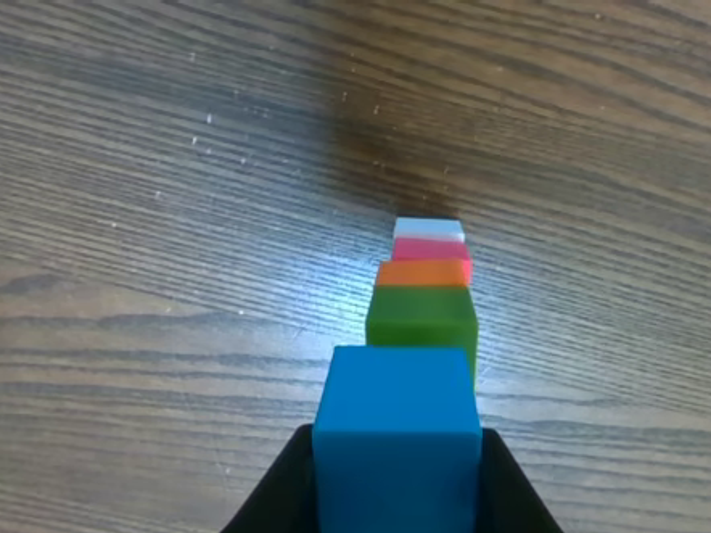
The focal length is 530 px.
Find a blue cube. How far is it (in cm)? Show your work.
Position in the image: (396, 427)
Edge pixels: (314, 447), (479, 450)
Size in pixels = √((479 - 314)² + (450 - 447)²) = 165 px
True size ≈ 2.6 cm
Depth = focal length · true size / size in pixels = 530 · 2.6 / 165 = 8.4 cm
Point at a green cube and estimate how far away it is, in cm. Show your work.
Position in the image: (422, 314)
Edge pixels: (367, 331), (476, 331)
Size in pixels = 476 - 367 = 109 px
True size ≈ 2.5 cm
Depth = focal length · true size / size in pixels = 530 · 2.5 / 109 = 12.2 cm
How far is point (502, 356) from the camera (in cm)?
23.2
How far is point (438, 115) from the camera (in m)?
0.202
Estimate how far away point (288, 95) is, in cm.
20.2
